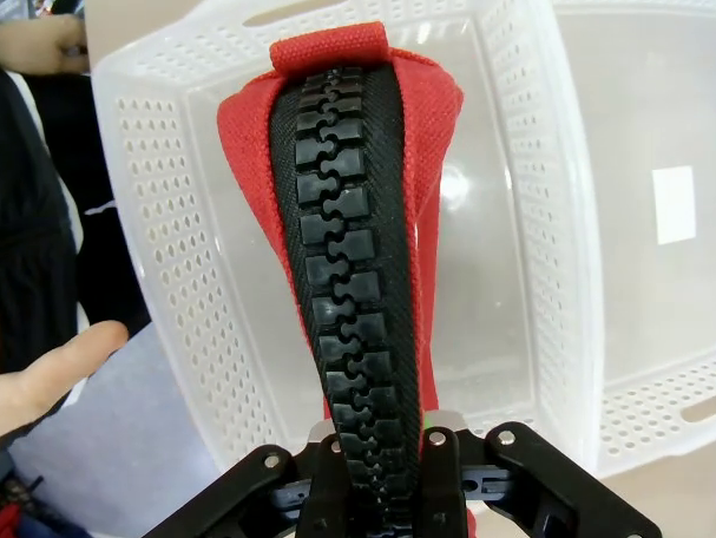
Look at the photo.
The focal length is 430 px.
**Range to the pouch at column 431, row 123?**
9.2 centimeters, roughly.

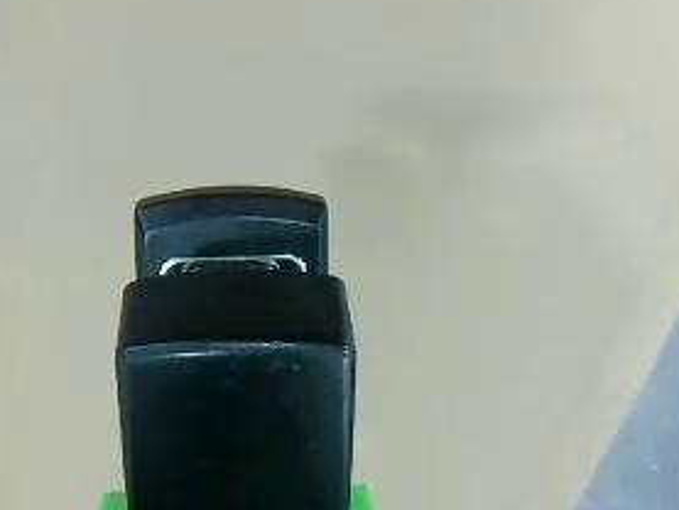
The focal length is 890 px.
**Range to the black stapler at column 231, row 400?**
10.3 centimeters, roughly.

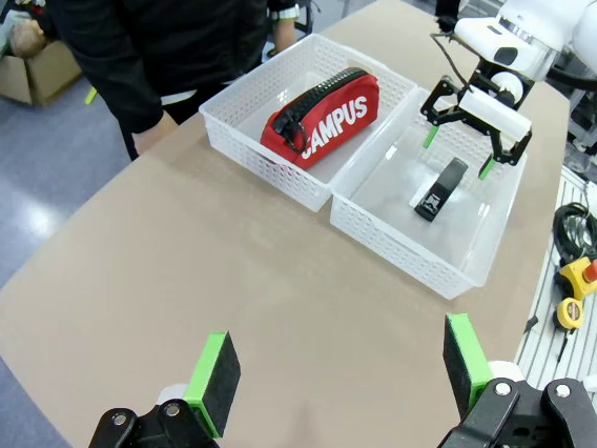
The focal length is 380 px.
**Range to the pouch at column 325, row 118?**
51.9 centimeters, roughly.

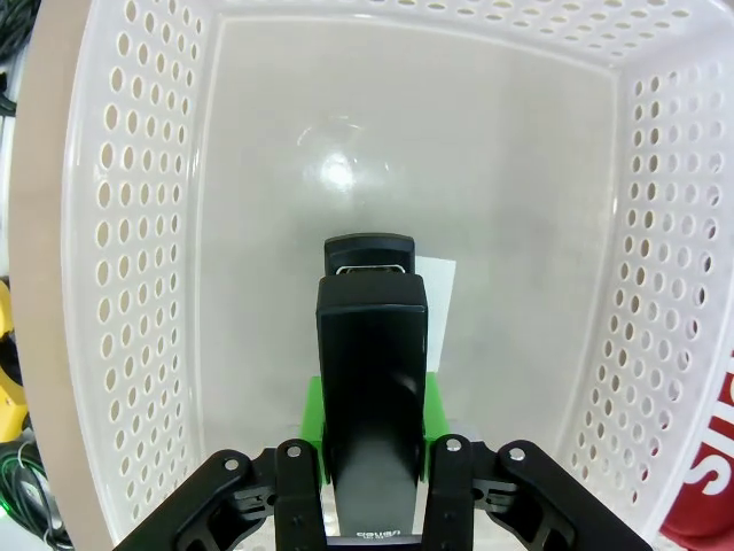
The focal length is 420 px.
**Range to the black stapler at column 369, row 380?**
10.5 centimeters, roughly.

